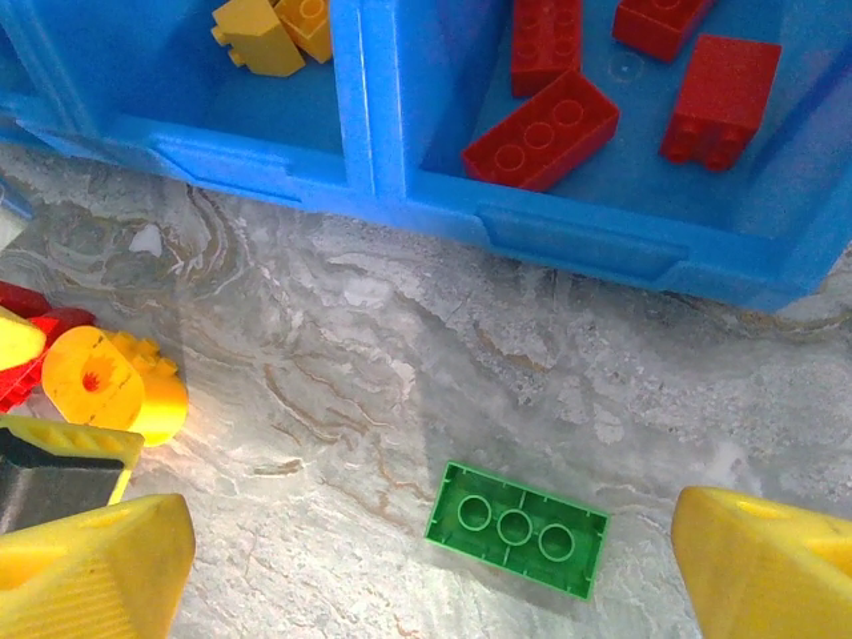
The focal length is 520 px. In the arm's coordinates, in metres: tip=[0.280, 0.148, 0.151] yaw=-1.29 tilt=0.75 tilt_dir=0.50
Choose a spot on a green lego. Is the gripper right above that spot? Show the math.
Green lego: pixel (519, 529)
Spot straight below the gripper: (494, 492)
Error right in the image ≈ 0.008 m
Error up in the image ≈ -0.014 m
Image right, in the arm's axes = (cos(yaw), sin(yaw)) = (cos(-1.29), sin(-1.29)) = (0.277, -0.961)
Image up, in the arm's axes = (-sin(yaw), cos(yaw)) = (0.961, 0.277)
Move = error right · image right + error up · image up = 0.008 · (0.277, -0.961) + (-0.014) · (0.961, 0.277) = (-0.011, -0.012) m
New position = tip + move = (0.280, 0.148) + (-0.011, -0.012) = (0.269, 0.136) m
Length of the move = √((-0.011)² + (-0.012)²) = 0.016 m
Lined up (within 0.02 m)? 0.016 < 0.02, so yes
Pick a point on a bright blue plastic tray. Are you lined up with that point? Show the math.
Bright blue plastic tray: pixel (125, 83)
Spot straight below the gripper: (494, 492)
Error right in the image ≈ -0.158 m
Error up in the image ≈ 0.186 m
Image right, in the arm's axes = (cos(yaw), sin(yaw)) = (cos(-1.29), sin(-1.29)) = (0.277, -0.961)
Image up, in the arm's axes = (-sin(yaw), cos(yaw)) = (0.961, 0.277)
Move = error right · image right + error up · image up = -0.158 · (0.277, -0.961) + 0.186 · (0.961, 0.277) = (0.135, 0.203) m
New position = tip + move = (0.280, 0.148) + (0.135, 0.203) = (0.415, 0.351) m
Length of the move = √(0.135² + 0.203²) = 0.244 m
Lined up (within 0.02 m)? 0.244 ≥ 0.02, so no
